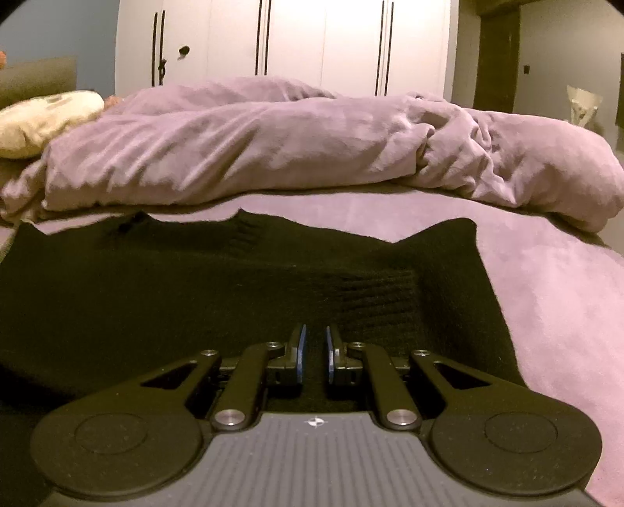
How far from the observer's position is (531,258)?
273 mm

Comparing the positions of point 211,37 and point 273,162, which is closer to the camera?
point 273,162

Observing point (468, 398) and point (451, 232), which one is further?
point (451, 232)

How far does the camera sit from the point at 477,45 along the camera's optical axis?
237.6 centimetres

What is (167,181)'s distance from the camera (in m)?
0.35

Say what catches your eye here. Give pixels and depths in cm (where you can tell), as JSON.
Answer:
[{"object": "cushion", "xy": [42, 121]}, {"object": "duvet", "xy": [272, 148], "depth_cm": 36.6}]

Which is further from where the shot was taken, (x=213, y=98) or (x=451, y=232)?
(x=213, y=98)

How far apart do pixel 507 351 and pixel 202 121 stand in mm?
442

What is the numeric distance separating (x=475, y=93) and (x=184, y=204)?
381.5 cm

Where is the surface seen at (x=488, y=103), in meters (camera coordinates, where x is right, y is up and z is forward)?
(1.973, 1.844, 2.560)

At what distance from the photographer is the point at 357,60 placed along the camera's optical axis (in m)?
1.52

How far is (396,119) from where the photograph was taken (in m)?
0.40

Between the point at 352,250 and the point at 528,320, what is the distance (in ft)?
0.56

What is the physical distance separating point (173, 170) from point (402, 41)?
1.84 metres

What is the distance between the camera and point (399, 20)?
4.352 feet

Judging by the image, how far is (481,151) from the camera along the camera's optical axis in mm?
398

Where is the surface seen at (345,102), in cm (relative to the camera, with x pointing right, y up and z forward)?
(4.4, 25.0, 40.1)

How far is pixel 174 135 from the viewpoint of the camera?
35.3cm
